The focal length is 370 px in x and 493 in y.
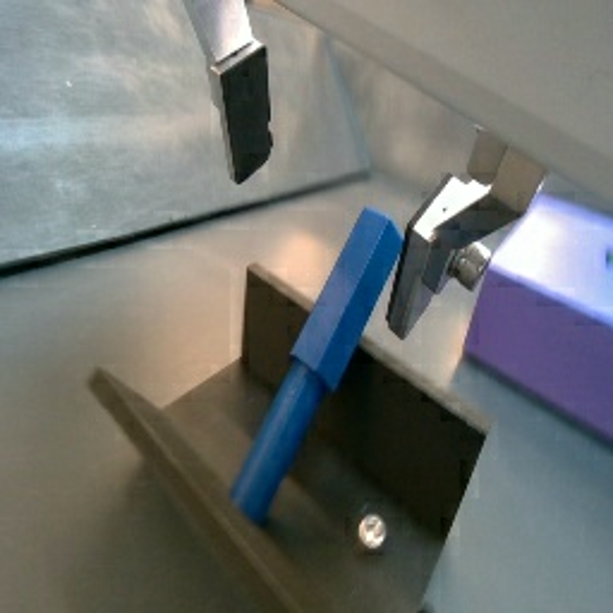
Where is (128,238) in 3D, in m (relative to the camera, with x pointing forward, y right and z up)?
(0.301, -0.139, 0.041)

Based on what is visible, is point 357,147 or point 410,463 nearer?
point 410,463

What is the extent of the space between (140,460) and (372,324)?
0.553 ft

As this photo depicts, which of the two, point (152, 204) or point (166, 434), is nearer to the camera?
point (166, 434)

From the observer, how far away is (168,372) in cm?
20.1

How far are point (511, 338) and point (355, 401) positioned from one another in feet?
0.431

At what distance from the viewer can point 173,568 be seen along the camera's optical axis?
0.426 feet

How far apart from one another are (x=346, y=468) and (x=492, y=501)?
0.072 metres

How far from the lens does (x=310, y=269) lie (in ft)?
1.045

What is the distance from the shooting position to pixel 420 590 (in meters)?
0.131

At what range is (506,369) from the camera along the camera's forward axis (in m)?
0.239

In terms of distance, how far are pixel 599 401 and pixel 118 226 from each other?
1.090 ft

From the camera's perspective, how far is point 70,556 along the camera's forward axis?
0.419ft

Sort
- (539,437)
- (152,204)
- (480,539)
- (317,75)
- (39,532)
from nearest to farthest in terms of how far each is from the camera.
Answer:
(39,532) → (480,539) → (539,437) → (152,204) → (317,75)

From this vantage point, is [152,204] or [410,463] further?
[152,204]

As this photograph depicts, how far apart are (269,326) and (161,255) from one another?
0.148 meters

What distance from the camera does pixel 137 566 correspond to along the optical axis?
0.129 meters

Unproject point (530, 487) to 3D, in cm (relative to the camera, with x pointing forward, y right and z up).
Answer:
(18.3, 11.4, -6.7)

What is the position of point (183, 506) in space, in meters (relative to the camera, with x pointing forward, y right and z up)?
(0.108, -0.034, -0.044)

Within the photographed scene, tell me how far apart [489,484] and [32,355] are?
0.236m

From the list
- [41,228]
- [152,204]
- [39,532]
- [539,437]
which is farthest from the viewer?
[152,204]

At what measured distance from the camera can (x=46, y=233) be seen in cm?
25.3

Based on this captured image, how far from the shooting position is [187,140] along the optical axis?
355mm
